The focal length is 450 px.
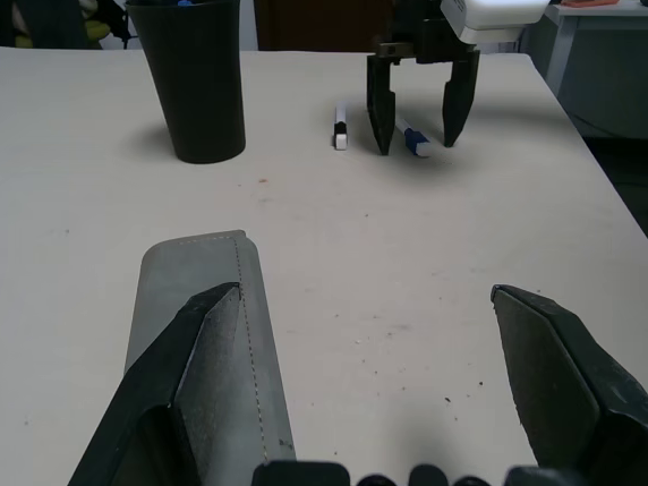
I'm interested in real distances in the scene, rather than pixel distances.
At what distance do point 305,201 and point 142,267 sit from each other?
0.413 ft

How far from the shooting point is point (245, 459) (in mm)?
131

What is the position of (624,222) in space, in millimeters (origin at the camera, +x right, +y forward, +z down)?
(182, 267, -12)

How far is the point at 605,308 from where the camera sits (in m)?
0.210

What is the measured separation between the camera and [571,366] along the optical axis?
81 mm

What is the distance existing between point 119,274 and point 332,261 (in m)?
0.118

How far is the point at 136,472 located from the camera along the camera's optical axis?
68mm

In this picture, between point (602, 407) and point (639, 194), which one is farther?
point (639, 194)

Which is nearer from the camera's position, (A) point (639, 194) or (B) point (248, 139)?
(B) point (248, 139)

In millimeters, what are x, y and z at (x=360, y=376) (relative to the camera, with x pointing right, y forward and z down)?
(15, 185, 56)

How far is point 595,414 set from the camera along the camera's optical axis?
2.87 inches

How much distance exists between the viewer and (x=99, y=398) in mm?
179

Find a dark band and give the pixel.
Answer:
(341, 127)

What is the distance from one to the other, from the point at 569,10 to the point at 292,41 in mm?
1326

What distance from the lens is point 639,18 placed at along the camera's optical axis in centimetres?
121.8

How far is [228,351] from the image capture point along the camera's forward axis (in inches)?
4.29

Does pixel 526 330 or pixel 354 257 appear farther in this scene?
pixel 354 257

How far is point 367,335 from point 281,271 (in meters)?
0.065
